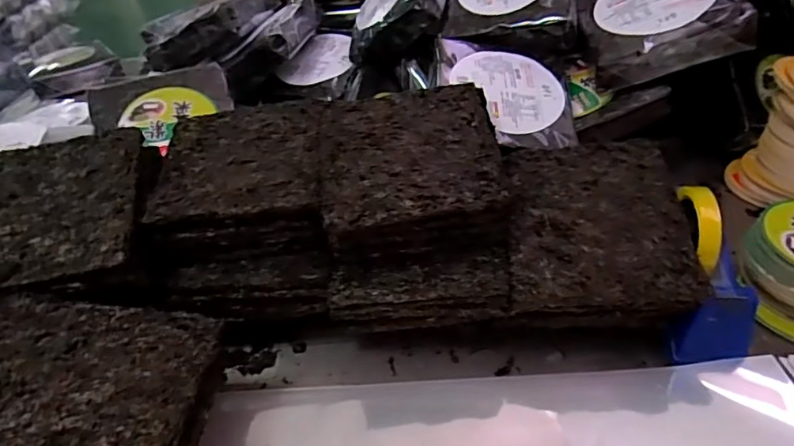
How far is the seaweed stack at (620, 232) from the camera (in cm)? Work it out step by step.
Endpoints: (510, 283), (710, 283)
Real size ≈ 21.0 cm
Size in pixels = 710 - 510 = 200 px
Focal length ≈ 530 px
Depth = focal length * real size / size in pixels = 530 * 21.0 / 200 = 55.6 cm
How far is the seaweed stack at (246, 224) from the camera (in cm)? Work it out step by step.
Endpoints: (244, 107), (244, 319)
Real size ≈ 24.4 cm
Size in pixels = 319 - 107 = 212 px
Depth = focal length * real size / size in pixels = 530 * 24.4 / 212 = 61.0 cm
